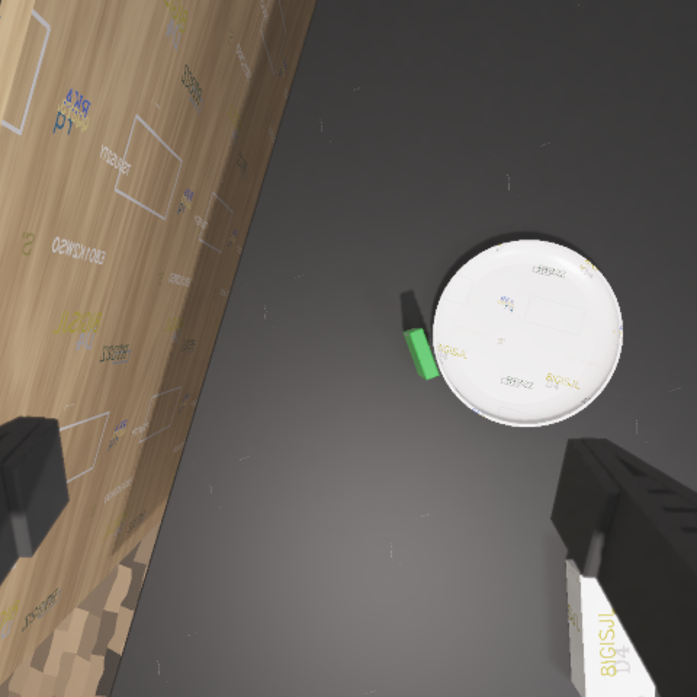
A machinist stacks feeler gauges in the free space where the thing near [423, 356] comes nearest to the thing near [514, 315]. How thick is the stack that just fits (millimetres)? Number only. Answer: 6
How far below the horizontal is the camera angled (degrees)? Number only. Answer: 88
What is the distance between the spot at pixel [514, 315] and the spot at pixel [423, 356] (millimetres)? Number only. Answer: 97
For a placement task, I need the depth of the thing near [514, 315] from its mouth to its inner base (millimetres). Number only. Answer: 10
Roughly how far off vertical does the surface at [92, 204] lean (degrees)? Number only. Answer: 0
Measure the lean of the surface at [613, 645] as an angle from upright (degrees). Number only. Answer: 90
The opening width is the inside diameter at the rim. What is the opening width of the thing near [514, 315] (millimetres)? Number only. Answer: 143
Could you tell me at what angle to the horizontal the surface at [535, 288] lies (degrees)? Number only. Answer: 0
